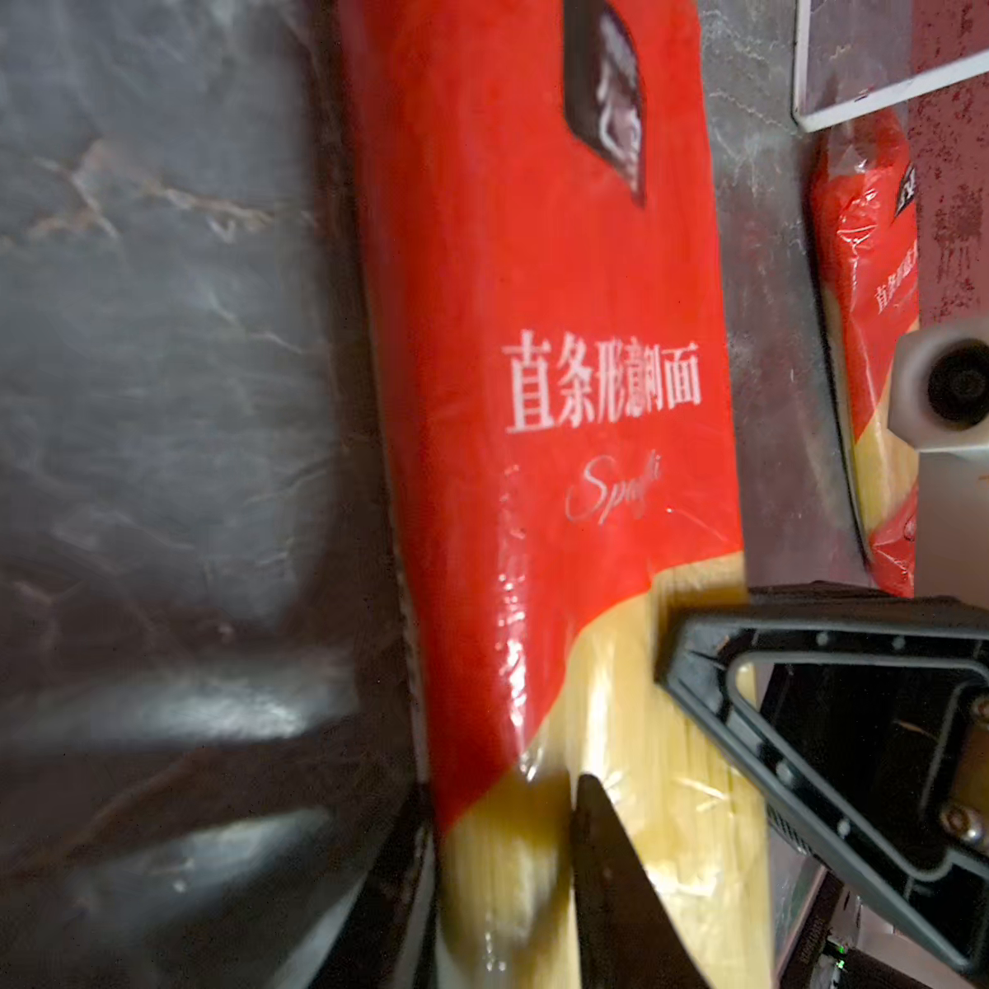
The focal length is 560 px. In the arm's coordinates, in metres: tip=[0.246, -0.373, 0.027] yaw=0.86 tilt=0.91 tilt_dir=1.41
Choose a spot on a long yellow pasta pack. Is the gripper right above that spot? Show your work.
Long yellow pasta pack: pixel (525, 114)
Going straight down, the gripper lands at: (501, 812)
Gap right in the picture ≈ -0.006 m (measured parallel to the ground, though from here the point appears right of the landing spot)
Gap up in the picture ≈ 0.100 m
Picture right, in the arm's axes = (cos(yaw), sin(yaw)) = (cos(0.86), sin(0.86)) = (0.652, 0.758)
Picture up, in the arm's axes = (-sin(yaw), cos(yaw)) = (-0.758, 0.652)
Move = gap right × picture right + gap up × picture up = -0.006 × (0.652, 0.758) + 0.100 × (-0.758, 0.652) = (-0.080, 0.061) m
Goal = tip + move = (0.246, -0.373) + (-0.080, 0.061) = (0.166, -0.312) m
Length of the move = √((-0.080)² + 0.061²) = 0.101 m
Lined up (within 0.02 m)? 0.101 ≥ 0.02, so no
